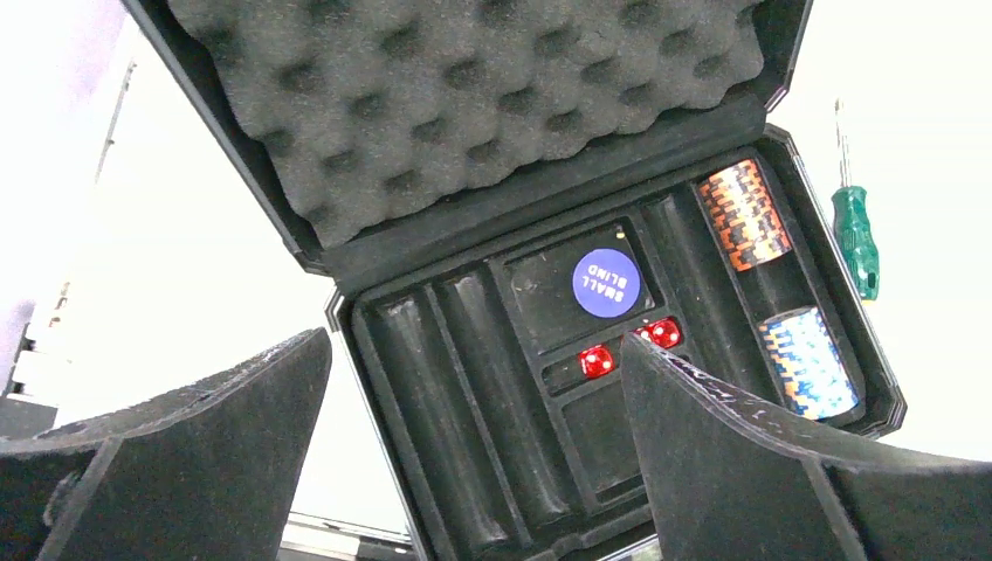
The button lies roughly nine inches from the fingertips.
